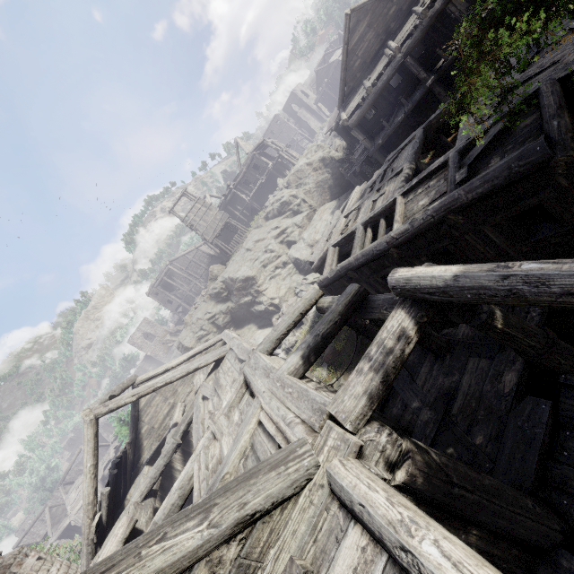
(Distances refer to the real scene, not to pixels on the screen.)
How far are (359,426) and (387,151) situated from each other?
2264 centimetres

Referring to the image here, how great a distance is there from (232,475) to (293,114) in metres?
90.3

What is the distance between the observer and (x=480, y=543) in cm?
325

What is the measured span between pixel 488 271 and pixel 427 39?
2205 cm

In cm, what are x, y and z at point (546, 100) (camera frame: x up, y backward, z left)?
(399, -615, -556)

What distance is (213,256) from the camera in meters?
50.9

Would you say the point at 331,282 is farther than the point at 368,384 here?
Yes

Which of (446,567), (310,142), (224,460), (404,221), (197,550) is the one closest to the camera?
(446,567)

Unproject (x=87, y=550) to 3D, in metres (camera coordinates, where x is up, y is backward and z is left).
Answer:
(-8.93, -9.73, 6.77)

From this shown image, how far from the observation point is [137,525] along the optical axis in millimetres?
9164

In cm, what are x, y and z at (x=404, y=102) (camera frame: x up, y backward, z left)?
(1136, -1769, -721)

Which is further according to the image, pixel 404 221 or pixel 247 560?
pixel 404 221

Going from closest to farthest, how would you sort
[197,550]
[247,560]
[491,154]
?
[197,550] → [247,560] → [491,154]

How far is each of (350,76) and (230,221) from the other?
17917 millimetres

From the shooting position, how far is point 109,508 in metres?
11.2

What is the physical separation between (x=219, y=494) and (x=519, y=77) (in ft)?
38.4

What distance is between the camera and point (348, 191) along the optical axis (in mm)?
27125

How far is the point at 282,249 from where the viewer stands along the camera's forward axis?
2506 cm

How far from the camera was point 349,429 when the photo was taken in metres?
3.17

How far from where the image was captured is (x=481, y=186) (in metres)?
6.59

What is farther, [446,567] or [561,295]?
[561,295]

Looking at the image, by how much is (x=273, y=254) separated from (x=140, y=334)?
155 ft

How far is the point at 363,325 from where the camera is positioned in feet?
27.0
